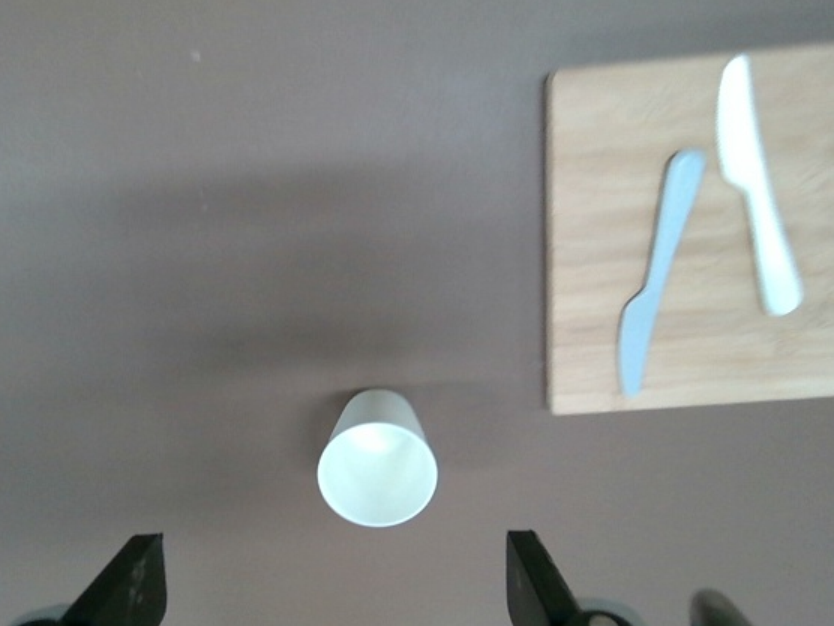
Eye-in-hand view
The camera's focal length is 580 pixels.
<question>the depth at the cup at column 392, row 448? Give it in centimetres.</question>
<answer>I'd say 44.5 cm.</answer>
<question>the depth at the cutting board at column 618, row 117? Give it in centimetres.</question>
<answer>I'd say 37.0 cm.</answer>
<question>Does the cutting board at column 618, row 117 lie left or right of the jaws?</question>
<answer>Easy: right.</answer>
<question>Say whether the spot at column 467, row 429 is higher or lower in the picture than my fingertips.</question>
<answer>The spot at column 467, row 429 is higher in the picture.</answer>
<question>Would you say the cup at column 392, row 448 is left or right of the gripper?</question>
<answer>Looks like right.</answer>
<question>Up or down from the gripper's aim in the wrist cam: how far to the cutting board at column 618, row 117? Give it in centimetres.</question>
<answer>Jog 17.1 cm up.</answer>
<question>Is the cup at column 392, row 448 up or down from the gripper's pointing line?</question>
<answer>It's down in the gripper's frame.</answer>
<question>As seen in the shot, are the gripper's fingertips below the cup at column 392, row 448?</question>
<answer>Yes.</answer>
